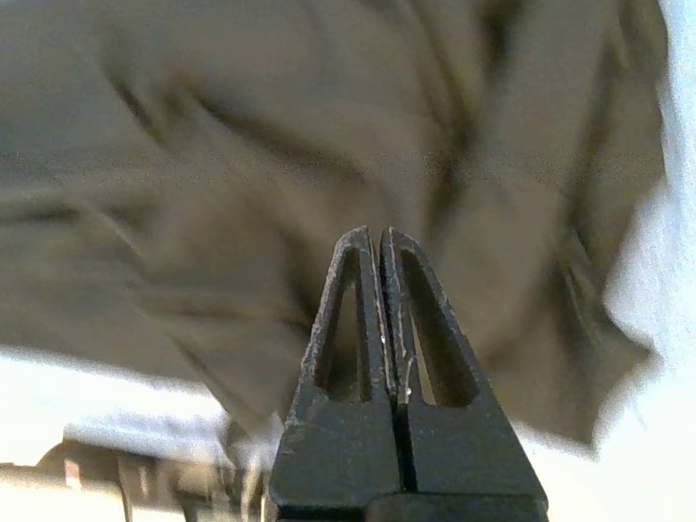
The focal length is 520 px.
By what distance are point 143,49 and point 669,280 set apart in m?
0.250

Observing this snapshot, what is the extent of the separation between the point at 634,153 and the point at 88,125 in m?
0.248

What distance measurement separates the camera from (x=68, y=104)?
250 millimetres

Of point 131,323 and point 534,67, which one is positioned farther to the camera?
point 131,323

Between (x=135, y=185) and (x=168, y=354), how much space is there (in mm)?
90

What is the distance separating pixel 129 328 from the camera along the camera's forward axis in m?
0.272

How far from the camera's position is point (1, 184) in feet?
0.894

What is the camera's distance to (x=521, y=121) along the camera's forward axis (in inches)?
8.01

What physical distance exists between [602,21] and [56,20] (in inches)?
9.27

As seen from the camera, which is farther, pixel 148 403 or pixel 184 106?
pixel 148 403

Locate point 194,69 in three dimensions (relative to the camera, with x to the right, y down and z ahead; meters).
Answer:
(-0.068, -0.085, 0.226)

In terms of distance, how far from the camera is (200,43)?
220 millimetres

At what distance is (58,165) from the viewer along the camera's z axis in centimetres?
26.1

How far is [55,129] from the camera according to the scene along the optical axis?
258 mm

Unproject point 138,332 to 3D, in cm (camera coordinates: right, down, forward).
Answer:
(-11.2, 3.8, 27.1)

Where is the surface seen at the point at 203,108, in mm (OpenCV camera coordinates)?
(-66, -69, 231)

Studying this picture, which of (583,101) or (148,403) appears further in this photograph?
(148,403)

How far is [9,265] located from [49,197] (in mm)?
55

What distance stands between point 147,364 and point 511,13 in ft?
0.781

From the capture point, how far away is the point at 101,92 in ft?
0.795

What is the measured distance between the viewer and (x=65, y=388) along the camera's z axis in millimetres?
334
